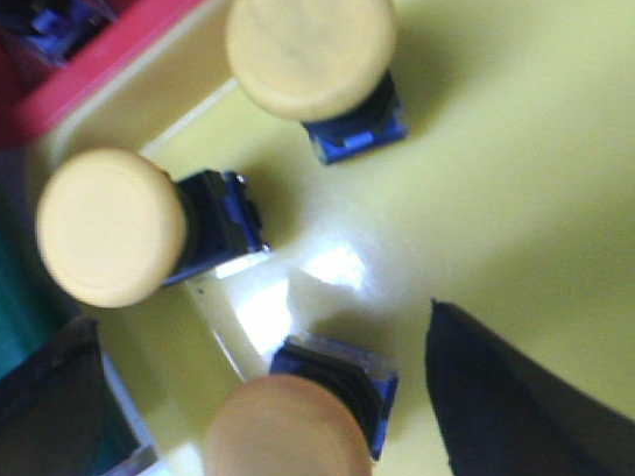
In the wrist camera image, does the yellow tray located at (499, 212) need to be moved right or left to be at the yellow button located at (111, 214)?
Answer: left
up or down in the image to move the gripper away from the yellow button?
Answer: down
